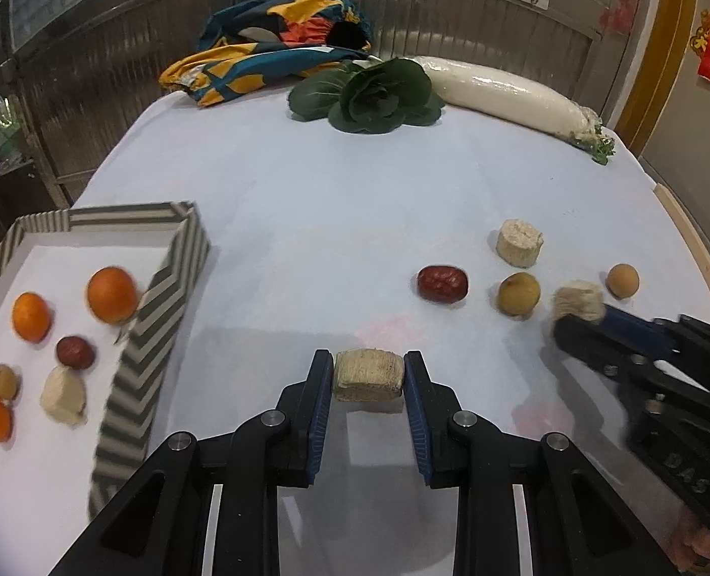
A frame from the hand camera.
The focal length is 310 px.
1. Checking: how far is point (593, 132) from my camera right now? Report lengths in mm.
That's 304 millimetres.
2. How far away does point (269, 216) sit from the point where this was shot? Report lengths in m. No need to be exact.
Approximately 0.20 metres.
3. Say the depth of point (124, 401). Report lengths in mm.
That's 94 millimetres.
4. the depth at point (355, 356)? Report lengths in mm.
Approximately 109 millimetres.
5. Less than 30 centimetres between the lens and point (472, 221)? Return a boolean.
True
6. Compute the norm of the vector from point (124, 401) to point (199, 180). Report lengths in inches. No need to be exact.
Close to 8 inches.
